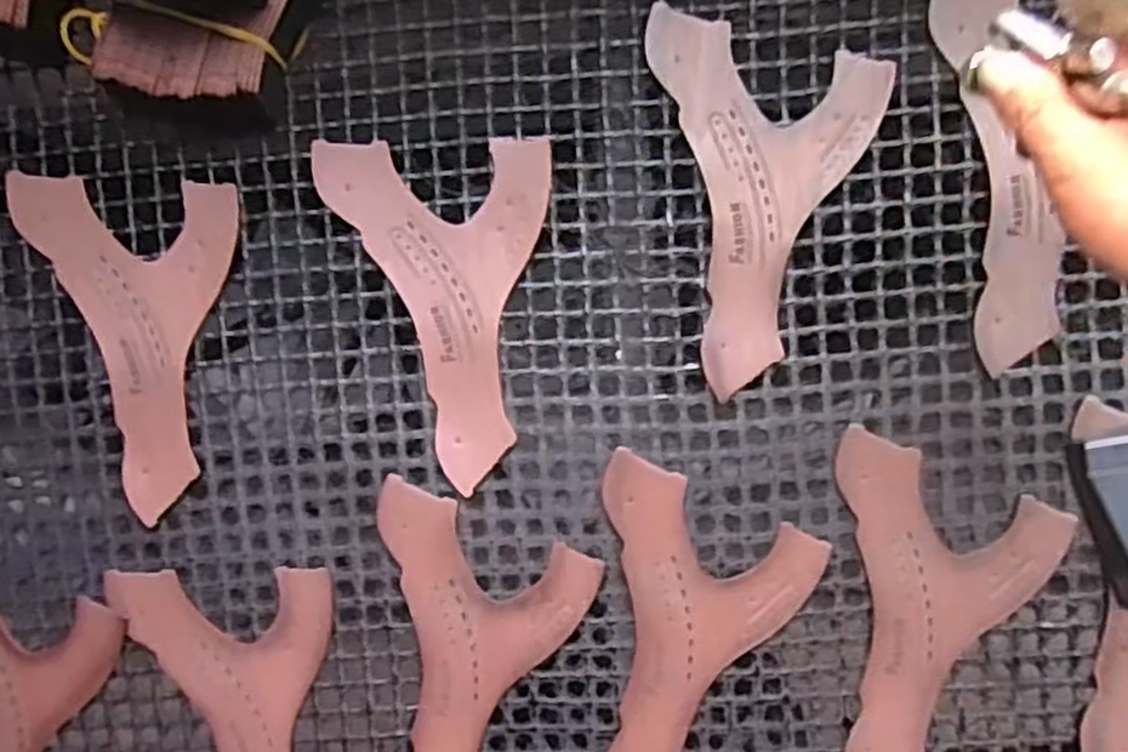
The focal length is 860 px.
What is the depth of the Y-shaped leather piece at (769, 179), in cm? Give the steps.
Edges: (724, 20), (724, 402)
Physical size ≈ 22.5 cm
Size in pixels = 402 - 20 = 382 px
Distance from the camera = focal length * physical size / size in pixels = 860 * 22.5 / 382 = 50.7 cm
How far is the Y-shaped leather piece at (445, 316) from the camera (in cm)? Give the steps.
Edges: (490, 146), (490, 472)
Physical size ≈ 19.7 cm
Size in pixels = 472 - 146 = 326 px
Distance from the camera = focal length * physical size / size in pixels = 860 * 19.7 / 326 = 52.0 cm
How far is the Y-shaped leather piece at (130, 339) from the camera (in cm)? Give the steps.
Edges: (185, 183), (183, 493)
Physical size ≈ 19.3 cm
Size in pixels = sqrt((185 - 183)^2 + (493 - 183)^2) = 310 px
Distance from the camera = focal length * physical size / size in pixels = 860 * 19.3 / 310 = 53.5 cm
